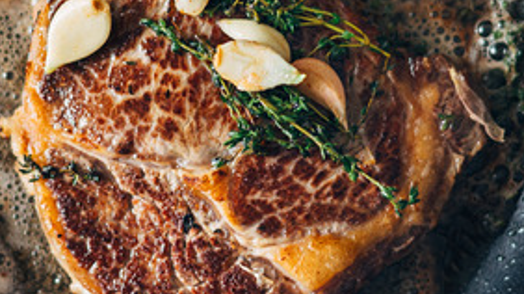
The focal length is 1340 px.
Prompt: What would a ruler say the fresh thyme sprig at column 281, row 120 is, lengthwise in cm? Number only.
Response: 10.2

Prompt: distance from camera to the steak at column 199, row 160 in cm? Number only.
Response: 42.2

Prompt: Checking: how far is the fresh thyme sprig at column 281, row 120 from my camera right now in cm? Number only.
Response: 41.6

